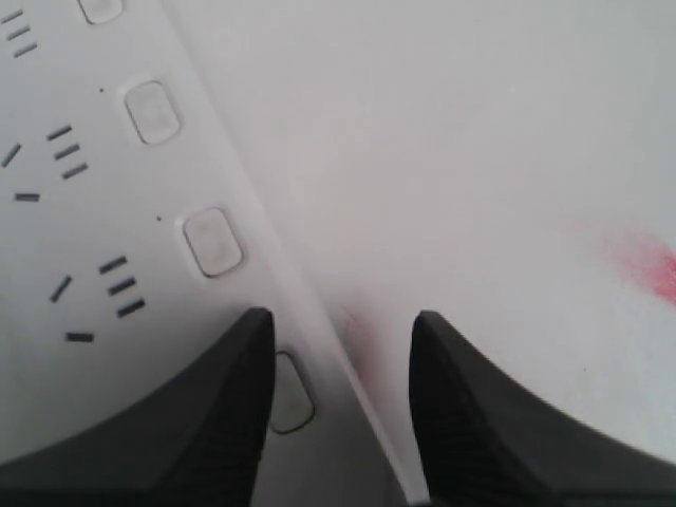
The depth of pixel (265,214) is 145 mm.
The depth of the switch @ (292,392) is 122 mm.
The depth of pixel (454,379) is 87 mm.
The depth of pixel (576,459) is 61 mm.
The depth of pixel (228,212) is 131 mm.
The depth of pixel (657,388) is 138 mm.
